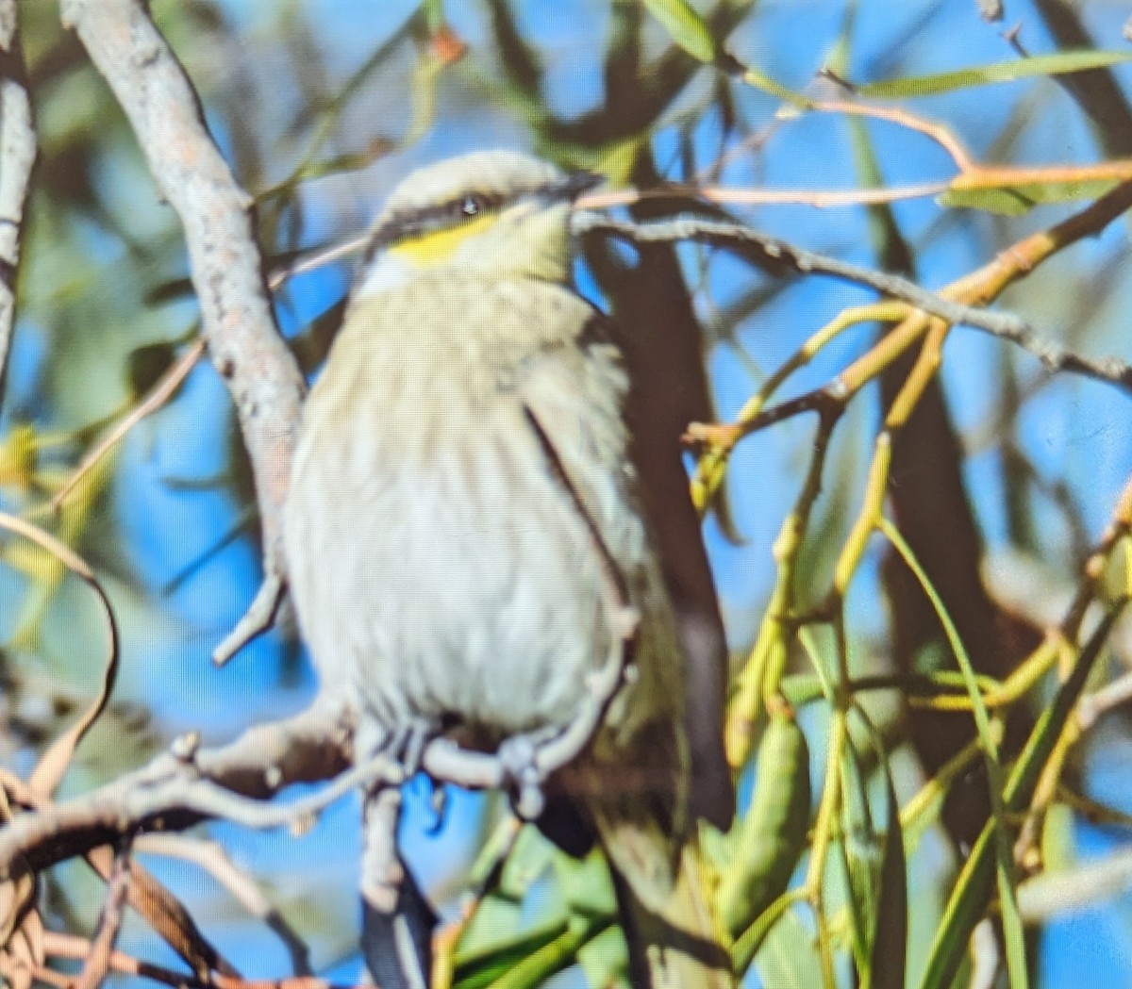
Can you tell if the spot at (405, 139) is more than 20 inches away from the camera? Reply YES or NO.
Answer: NO
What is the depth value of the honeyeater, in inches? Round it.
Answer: 12
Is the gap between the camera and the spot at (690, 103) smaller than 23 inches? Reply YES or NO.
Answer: YES
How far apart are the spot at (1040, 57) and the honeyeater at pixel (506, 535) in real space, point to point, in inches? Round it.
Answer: 5
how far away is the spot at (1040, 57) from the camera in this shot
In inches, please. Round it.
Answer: 13
